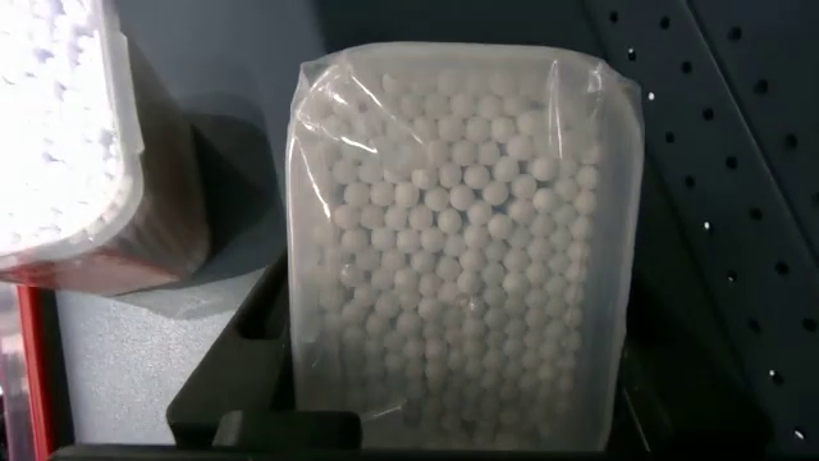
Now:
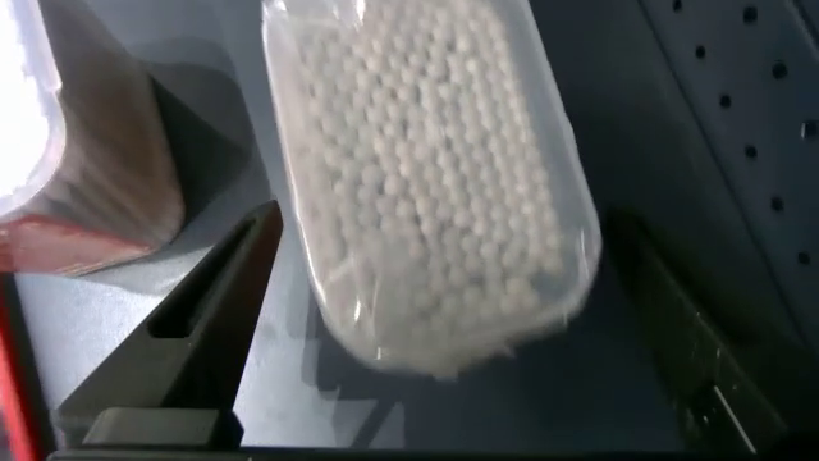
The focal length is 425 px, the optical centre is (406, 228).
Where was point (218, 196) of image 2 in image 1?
[241, 234]
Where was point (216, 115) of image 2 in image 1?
[246, 163]
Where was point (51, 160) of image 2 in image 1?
[129, 209]
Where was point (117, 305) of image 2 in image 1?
[143, 324]
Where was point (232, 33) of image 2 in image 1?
[266, 93]
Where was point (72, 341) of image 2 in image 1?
[99, 354]
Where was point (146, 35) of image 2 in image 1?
[193, 89]
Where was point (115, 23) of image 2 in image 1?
[168, 78]
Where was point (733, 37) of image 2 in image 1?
[693, 137]
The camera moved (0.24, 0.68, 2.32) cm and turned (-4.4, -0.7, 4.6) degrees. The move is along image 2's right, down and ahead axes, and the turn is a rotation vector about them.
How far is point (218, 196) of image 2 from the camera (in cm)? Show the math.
In image 1: (241, 234)
Lens distortion: small
Corrected for the turn = (241, 234) rotated by (4.4, 0.7, -4.6) degrees = (247, 214)
Disparity in x = 247 - 218 = 29 px
Pixels from centre = 247 - 406 = -159 px
Depth = (focal length * move right - pixels from centre * move ahead) / disparity = (425 * 0.24 - (-159) * 2.32) / 29 = (102 - (-368.88)) / 29 = 470.88 / 29 = 16.2 cm
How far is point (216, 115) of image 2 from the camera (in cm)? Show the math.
In image 1: (246, 163)
Lens distortion: small
Corrected for the turn = (246, 163) rotated by (4.4, 0.7, -4.6) degrees = (244, 143)
Disparity in x = 244 - 216 = 28 px
Pixels from centre = 244 - 406 = -162 px
Depth = (focal length * move right - pixels from centre * move ahead) / disparity = (425 * 0.24 - (-162) * 2.32) / 28 = (102 - (-375.84)) / 28 = 477.84 / 28 = 17.1 cm
